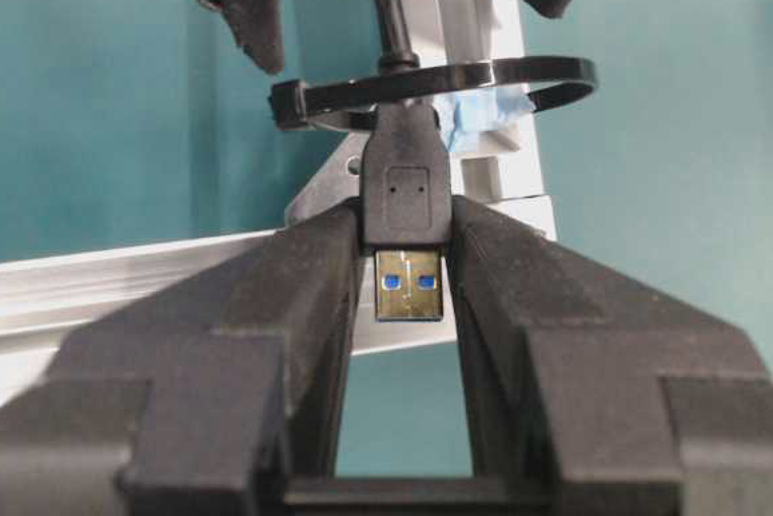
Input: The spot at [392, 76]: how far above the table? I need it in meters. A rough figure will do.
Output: 0.08 meters.
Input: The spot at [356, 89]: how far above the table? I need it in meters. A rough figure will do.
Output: 0.08 meters.
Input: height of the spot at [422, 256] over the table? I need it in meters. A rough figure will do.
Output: 0.08 meters.
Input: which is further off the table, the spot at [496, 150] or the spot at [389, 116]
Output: The spot at [389, 116].
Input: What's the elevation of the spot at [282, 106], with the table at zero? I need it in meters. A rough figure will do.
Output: 0.08 meters.
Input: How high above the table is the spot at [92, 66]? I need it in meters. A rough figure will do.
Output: 0.00 meters.
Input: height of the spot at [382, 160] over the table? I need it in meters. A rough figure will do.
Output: 0.08 meters.
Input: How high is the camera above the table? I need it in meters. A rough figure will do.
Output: 0.22 meters.
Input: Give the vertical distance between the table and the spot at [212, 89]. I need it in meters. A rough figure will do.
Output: 0.00 meters.
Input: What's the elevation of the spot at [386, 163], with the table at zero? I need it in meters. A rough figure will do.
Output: 0.08 meters.
